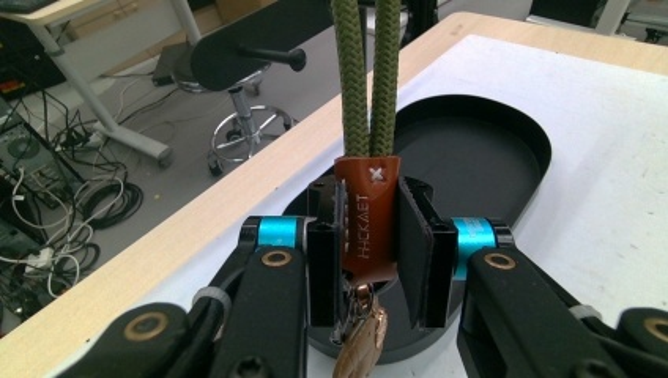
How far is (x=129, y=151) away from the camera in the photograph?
1.587 meters

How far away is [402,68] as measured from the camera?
1.661ft

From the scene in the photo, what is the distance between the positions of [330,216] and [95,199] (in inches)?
64.84

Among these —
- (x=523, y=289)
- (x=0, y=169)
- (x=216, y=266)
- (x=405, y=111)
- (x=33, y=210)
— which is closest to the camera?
(x=523, y=289)

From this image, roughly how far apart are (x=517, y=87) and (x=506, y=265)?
420mm

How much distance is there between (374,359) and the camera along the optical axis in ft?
0.358

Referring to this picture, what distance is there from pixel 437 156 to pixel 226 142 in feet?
4.138

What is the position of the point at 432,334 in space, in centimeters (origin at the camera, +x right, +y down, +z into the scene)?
(6.3, 9.3, 21.9)

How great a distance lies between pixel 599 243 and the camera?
10.45 inches

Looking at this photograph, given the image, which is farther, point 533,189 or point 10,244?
point 10,244

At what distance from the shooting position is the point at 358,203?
0.088m

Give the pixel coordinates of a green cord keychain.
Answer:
[366,71]

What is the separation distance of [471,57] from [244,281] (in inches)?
19.82

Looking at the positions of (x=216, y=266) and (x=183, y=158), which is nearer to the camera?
(x=216, y=266)

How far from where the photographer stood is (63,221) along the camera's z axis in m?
1.339

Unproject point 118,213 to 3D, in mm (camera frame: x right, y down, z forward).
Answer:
(-839, 95, 1325)

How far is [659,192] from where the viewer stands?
28.9cm

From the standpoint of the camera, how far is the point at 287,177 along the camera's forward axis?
1.235ft
